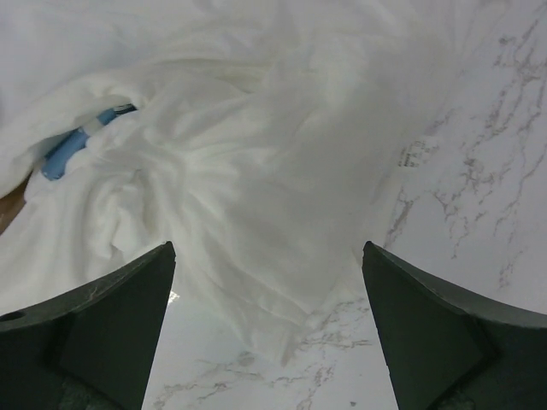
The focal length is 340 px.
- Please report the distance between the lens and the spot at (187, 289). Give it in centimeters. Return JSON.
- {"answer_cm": 22.9}
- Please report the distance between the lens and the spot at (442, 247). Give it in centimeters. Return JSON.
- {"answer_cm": 23.5}
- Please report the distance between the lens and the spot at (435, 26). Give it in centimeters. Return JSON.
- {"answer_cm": 19.8}
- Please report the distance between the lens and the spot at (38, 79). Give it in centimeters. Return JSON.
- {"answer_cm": 19.0}
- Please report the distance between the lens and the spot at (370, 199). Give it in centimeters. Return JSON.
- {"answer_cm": 22.3}
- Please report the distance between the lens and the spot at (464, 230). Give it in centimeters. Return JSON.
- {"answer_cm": 23.3}
